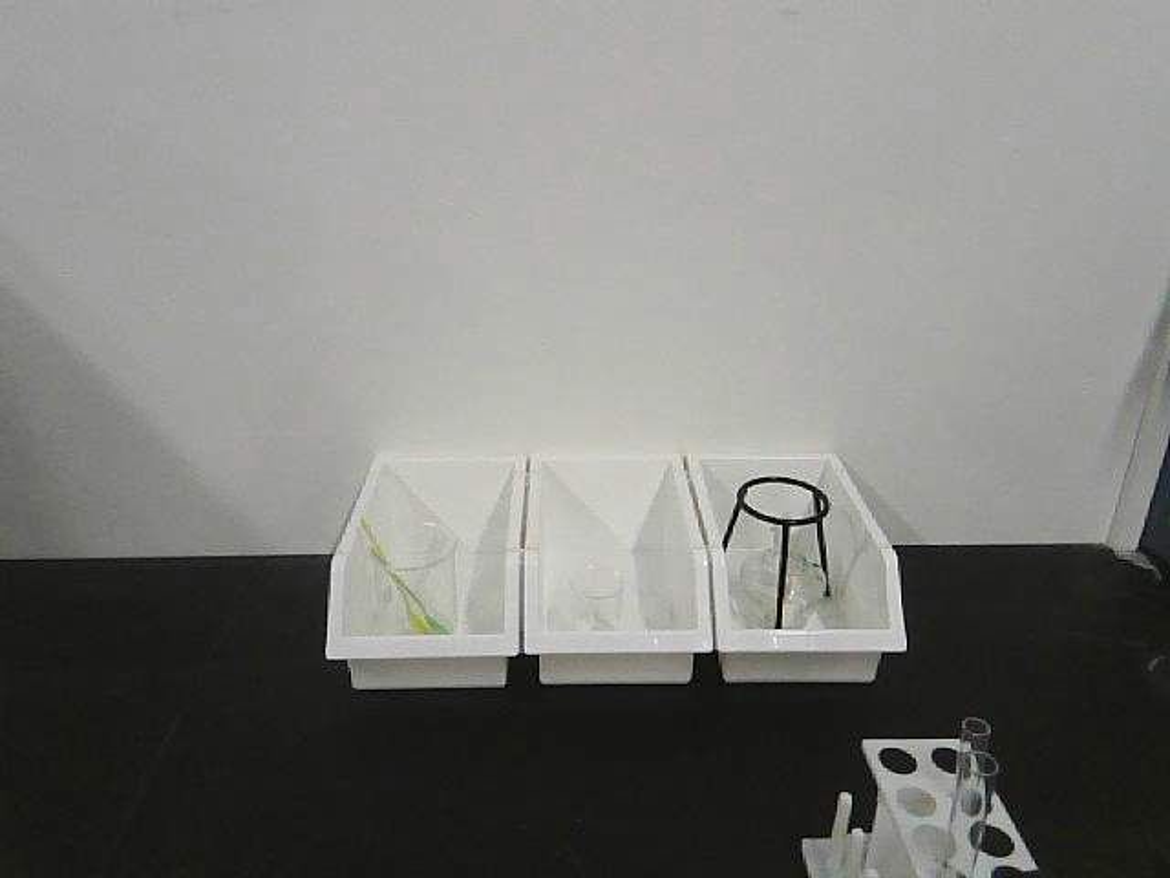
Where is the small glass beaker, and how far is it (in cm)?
(596, 591), 88.0 cm
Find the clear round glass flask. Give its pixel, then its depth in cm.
(803, 591), 88.5 cm
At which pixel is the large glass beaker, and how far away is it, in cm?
(408, 564), 93.2 cm
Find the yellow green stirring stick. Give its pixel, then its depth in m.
(423, 622), 0.826 m
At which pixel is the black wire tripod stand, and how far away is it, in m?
(741, 505), 0.917 m
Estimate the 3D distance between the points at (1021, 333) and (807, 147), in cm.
28.8
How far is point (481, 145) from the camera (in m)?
0.79
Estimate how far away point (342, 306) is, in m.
0.84
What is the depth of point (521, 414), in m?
0.90
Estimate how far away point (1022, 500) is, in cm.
95.6
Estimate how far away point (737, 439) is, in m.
0.91
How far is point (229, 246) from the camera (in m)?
0.83
